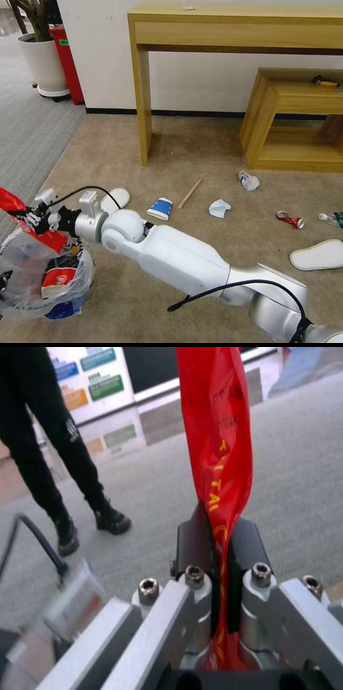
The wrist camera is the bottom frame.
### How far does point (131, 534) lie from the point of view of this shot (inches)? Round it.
48in

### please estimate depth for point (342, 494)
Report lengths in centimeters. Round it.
86cm

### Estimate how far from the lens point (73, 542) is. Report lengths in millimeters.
1275mm

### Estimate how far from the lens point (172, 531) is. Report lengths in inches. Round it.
44in

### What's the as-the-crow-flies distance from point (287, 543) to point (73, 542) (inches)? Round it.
42in

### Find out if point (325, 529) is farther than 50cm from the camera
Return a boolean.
True

